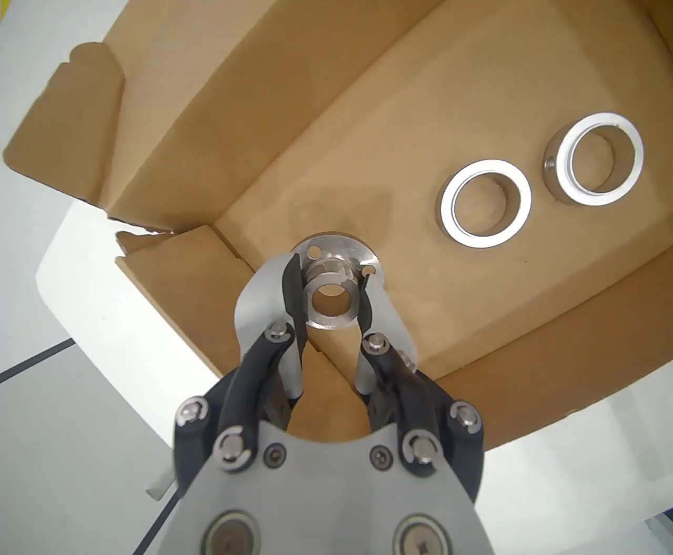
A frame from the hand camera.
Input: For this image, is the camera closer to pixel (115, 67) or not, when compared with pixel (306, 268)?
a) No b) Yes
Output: a)
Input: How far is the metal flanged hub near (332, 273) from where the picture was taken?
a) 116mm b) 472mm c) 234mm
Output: a)
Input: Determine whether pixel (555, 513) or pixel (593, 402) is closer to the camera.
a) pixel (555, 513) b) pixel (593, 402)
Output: b)
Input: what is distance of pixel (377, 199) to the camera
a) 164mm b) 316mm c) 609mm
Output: a)
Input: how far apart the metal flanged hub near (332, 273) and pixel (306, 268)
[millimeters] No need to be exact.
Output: 16mm
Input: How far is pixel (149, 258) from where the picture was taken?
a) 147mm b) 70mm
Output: a)
